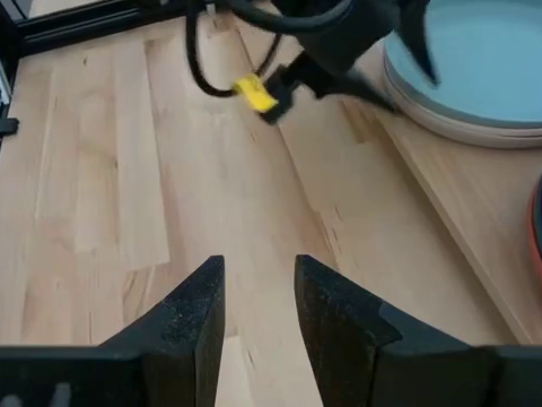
The left-right offset of the light teal plate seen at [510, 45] with respect to the end effector is 23 centimetres right.
From where the picture was taken, the light teal plate is about 32 centimetres away.
Going by the hand-eye camera, the hand must shift toward the light teal plate up.
